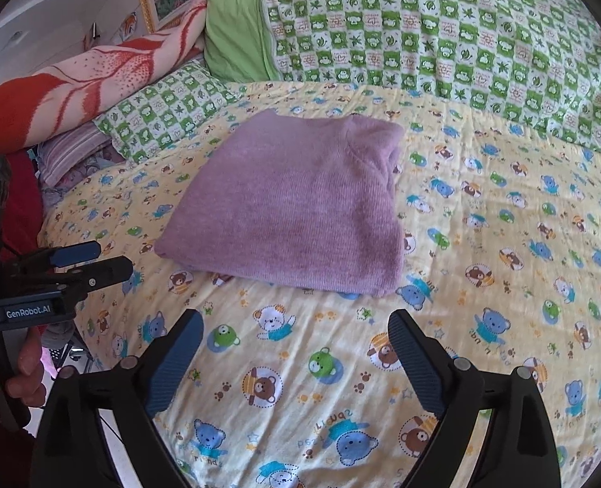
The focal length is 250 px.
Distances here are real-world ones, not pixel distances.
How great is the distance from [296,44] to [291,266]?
536 millimetres

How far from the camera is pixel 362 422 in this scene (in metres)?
0.13

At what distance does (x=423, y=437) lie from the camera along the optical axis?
119mm

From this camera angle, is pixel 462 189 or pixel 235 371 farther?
pixel 462 189

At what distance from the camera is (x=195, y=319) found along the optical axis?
0.317ft

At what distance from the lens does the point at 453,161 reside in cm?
30.3

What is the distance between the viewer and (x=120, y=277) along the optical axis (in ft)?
0.43

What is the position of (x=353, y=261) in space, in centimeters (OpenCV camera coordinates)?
(4.0, 1.3, 18.4)

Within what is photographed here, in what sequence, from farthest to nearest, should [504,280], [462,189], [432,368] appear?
1. [462,189]
2. [504,280]
3. [432,368]

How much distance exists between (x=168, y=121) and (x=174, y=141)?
5.5 cm

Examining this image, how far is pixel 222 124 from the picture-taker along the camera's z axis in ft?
1.59

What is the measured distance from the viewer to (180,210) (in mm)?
231

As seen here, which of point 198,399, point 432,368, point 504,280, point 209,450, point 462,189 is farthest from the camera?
point 462,189

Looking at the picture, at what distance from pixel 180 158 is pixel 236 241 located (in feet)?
1.11

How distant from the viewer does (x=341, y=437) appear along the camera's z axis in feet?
0.42

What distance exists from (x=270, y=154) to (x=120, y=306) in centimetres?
23.3

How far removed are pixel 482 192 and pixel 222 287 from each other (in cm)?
33.9

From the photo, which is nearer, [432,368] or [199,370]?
[432,368]

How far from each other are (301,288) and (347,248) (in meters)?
0.06

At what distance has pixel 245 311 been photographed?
7.95 inches

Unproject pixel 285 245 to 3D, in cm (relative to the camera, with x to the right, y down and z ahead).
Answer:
(-1.2, 0.1, 20.0)

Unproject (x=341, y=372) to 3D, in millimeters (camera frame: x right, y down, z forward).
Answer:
(30, 92, 162)

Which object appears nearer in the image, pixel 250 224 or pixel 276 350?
pixel 276 350
